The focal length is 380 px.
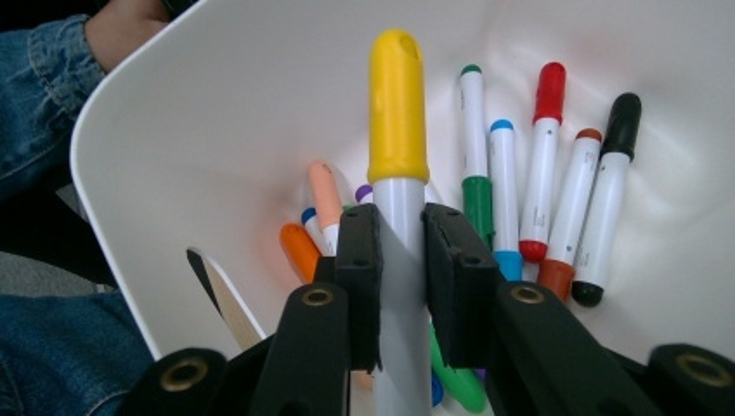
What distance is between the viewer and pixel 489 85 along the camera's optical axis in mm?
262

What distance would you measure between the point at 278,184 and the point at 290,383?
0.19 m

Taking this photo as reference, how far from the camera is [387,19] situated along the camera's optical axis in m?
0.20

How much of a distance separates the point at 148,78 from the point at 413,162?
0.364 ft

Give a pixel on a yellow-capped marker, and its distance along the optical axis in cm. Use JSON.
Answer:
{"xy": [397, 111], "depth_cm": 10.1}

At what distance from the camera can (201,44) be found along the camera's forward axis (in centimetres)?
15.0

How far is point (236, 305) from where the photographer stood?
15.6 cm

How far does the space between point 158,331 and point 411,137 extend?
0.278 ft

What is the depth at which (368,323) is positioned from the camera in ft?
0.24

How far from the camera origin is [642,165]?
0.736ft

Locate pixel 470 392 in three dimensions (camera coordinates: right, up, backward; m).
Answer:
(0.051, -0.090, -0.183)

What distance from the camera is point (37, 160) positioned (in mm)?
271

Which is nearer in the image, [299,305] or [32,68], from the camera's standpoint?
[299,305]

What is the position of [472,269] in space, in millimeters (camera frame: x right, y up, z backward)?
(20, -12, -71)

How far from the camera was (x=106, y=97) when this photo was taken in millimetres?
132

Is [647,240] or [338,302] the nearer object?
[338,302]

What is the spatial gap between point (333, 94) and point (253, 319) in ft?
0.42

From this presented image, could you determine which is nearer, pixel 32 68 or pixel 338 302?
pixel 338 302
